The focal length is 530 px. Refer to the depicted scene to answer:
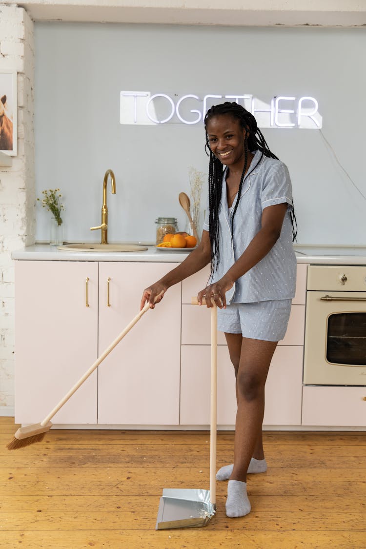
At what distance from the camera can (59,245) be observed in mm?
2939

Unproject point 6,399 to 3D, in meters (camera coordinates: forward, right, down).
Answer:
(2.86, -0.96, 0.68)

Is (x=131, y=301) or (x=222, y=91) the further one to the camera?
(x=222, y=91)

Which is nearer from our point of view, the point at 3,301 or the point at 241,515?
the point at 241,515

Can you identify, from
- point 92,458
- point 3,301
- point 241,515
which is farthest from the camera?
point 3,301

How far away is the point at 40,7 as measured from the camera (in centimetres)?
271

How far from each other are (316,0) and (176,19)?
0.74 meters

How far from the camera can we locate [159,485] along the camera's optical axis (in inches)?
83.4

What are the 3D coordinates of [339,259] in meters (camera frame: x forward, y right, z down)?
(2.52, 0.75, -0.07)

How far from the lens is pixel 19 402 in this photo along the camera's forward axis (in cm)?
254

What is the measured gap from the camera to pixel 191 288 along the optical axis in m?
2.53

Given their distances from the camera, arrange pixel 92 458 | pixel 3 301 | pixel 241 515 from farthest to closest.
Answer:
pixel 3 301 → pixel 92 458 → pixel 241 515

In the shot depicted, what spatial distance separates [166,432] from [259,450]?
24.5 inches

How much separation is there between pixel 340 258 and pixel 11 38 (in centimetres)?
199

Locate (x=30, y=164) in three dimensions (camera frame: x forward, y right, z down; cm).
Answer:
(291, -84, -61)

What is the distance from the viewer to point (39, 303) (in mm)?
2510

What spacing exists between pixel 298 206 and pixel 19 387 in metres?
1.83

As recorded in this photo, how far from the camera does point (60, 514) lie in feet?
6.22

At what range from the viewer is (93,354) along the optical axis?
254 cm

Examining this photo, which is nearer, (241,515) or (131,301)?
(241,515)

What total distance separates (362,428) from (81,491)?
1462 mm

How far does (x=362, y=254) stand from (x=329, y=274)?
1.04ft

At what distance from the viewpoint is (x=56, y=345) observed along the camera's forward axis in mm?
2531
